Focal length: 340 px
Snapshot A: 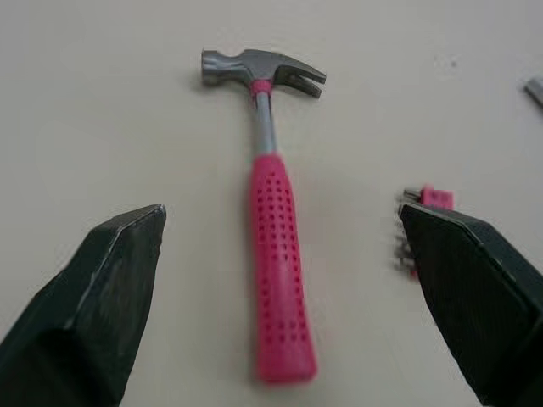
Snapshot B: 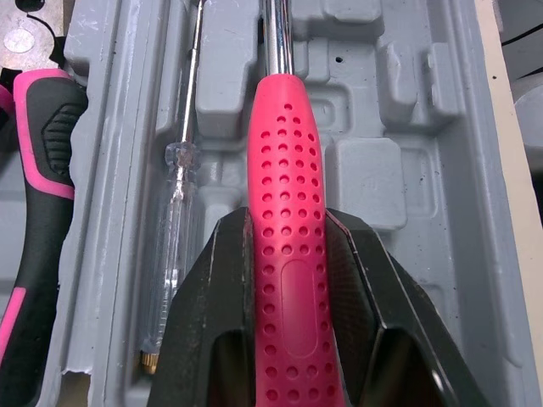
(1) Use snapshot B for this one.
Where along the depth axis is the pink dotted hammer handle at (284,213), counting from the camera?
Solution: Approximately 8.8 cm.
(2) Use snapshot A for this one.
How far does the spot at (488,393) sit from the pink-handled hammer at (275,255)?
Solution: ~8.9 cm
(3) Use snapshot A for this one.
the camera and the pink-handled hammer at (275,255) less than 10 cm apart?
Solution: Nope.
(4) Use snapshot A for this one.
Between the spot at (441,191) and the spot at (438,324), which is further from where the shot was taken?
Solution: That's the spot at (441,191).
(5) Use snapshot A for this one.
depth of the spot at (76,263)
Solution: I'd say 6.1 cm.
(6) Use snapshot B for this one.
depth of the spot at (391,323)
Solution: The spot at (391,323) sits about 5.6 cm away.
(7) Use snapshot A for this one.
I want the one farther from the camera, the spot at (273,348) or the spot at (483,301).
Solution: That would be the spot at (273,348).
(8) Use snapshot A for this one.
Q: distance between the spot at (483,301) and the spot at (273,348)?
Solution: Straight line: 8.2 cm.
